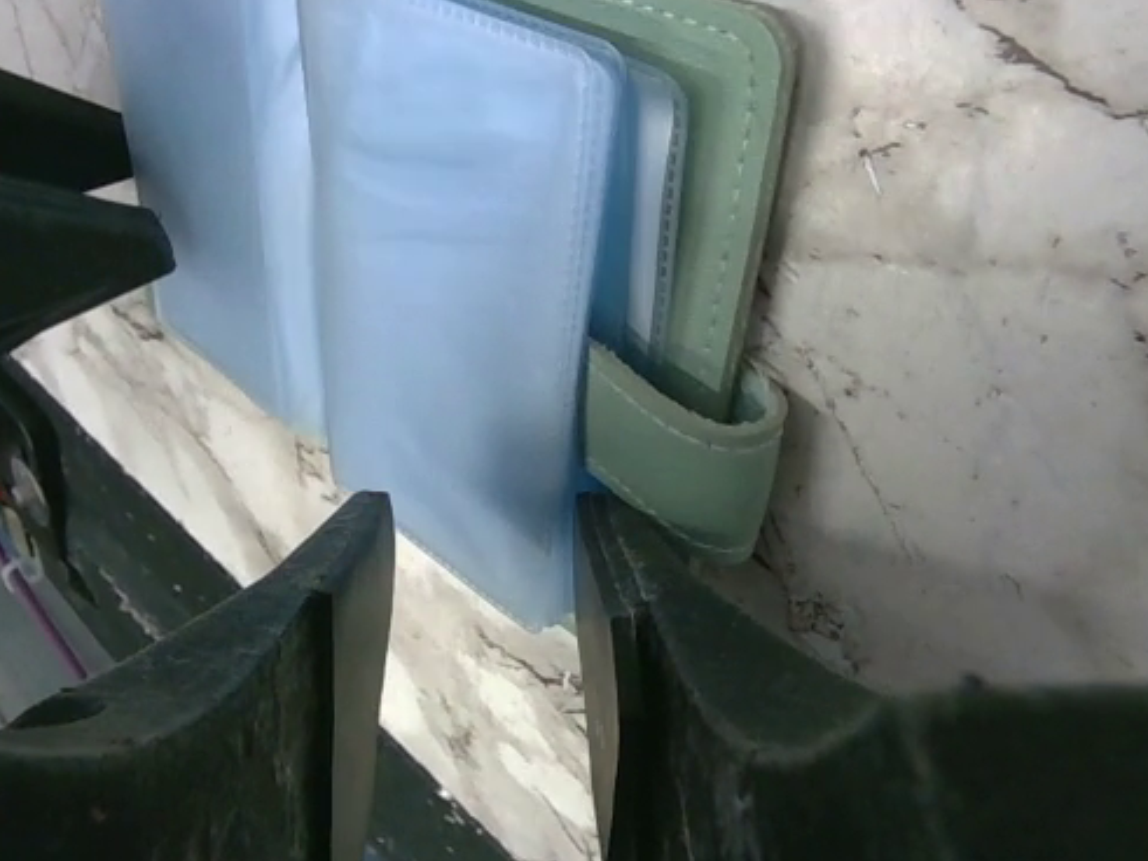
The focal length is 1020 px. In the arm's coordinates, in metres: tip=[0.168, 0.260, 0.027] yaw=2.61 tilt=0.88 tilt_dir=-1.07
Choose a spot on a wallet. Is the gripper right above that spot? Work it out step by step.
Wallet: pixel (454, 120)
Spot straight below the gripper: (515, 495)
Offset right in the image ~ -0.009 m
Offset up in the image ~ 0.055 m
Image right, in the arm's axes = (cos(yaw), sin(yaw)) = (cos(2.61), sin(2.61)) = (-0.862, 0.507)
Image up, in the arm's axes = (-sin(yaw), cos(yaw)) = (-0.507, -0.862)
Move = offset right * image right + offset up * image up = -0.009 * (-0.862, 0.507) + 0.055 * (-0.507, -0.862) = (-0.020, -0.052) m
New position = tip + move = (0.168, 0.260) + (-0.020, -0.052) = (0.148, 0.208) m
Length of the move = sqrt((-0.020)**2 + (-0.052)**2) = 0.056 m
Lined up (within 0.02 m)? 0.056 >= 0.02, so no
